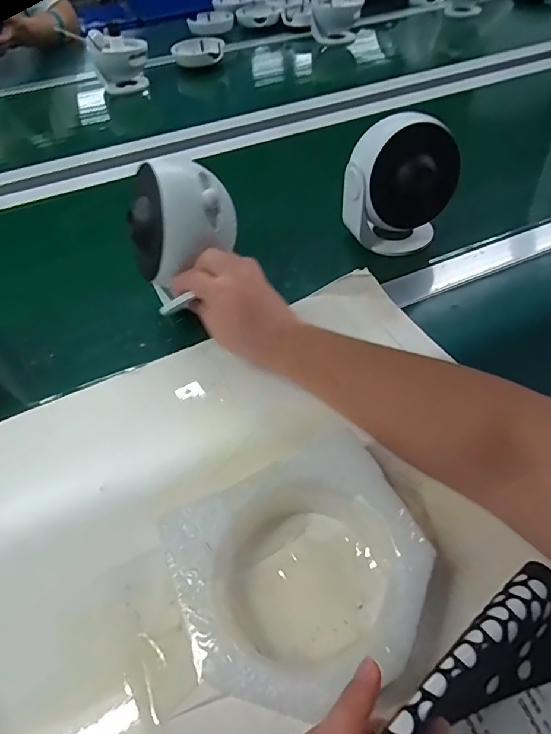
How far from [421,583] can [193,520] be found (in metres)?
0.139

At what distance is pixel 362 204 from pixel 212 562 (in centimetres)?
38.9

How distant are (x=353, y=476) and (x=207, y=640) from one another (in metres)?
0.130

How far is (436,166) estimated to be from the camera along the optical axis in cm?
48.1

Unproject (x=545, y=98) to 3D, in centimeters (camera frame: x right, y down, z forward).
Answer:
(67.2, -66.9, 114.6)

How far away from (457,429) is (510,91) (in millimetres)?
1271

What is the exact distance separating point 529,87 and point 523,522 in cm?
127.0

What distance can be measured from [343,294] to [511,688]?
344mm

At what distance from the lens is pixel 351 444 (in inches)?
12.66

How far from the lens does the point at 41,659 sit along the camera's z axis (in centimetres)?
28.9

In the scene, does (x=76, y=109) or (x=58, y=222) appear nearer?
(x=58, y=222)

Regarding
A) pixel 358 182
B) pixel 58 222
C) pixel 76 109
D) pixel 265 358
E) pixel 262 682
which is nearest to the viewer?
pixel 262 682

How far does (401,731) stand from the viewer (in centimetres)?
16.8

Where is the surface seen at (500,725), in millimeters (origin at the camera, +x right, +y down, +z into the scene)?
(109, 173, 222)

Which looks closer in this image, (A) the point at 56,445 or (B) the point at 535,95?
(A) the point at 56,445

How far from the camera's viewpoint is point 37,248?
1069 millimetres

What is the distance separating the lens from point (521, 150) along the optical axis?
1278 mm

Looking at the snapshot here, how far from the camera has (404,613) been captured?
25.1cm

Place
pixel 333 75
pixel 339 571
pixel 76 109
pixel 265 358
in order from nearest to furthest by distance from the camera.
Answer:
1. pixel 339 571
2. pixel 265 358
3. pixel 333 75
4. pixel 76 109

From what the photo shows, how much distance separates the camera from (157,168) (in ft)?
1.315

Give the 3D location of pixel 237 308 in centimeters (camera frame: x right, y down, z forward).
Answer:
(-3.2, -4.9, 38.3)

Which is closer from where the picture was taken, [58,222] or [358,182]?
[358,182]

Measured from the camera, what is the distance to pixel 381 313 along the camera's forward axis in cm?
45.8
